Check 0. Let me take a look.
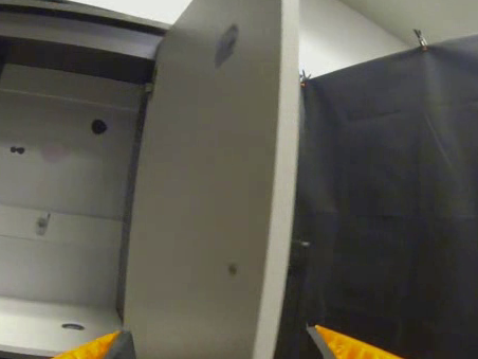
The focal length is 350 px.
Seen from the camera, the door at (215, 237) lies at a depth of 242 mm.
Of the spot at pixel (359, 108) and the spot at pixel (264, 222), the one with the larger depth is the spot at pixel (359, 108).
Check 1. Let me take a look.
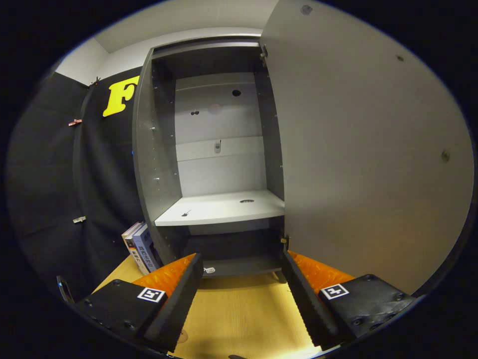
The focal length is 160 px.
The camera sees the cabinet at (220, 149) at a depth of 564 mm.
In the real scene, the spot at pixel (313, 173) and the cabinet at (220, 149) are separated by 376 mm, point to point.
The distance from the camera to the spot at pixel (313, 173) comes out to 270 mm.
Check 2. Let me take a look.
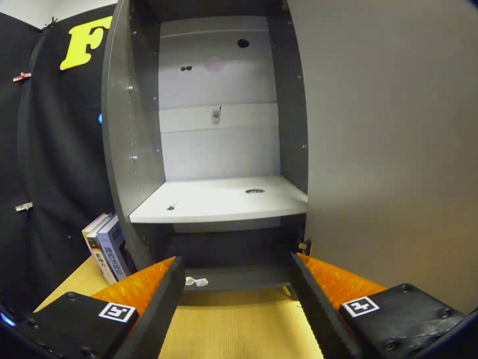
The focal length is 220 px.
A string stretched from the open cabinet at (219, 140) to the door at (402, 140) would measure 449 mm.
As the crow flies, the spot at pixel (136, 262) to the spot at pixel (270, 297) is 354 mm.
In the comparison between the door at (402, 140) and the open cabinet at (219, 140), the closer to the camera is the door.
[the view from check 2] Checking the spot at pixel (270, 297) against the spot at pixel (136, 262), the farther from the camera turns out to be the spot at pixel (270, 297).
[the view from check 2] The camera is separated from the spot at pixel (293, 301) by 454 mm.
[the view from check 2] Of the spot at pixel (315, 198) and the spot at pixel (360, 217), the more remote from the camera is the spot at pixel (315, 198).
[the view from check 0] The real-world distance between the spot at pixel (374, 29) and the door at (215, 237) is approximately 2674 mm.
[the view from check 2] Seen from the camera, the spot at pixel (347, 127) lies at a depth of 253 mm.
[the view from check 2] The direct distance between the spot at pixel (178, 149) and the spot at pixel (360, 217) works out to 466 mm.
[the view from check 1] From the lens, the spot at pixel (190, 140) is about 559 mm away.
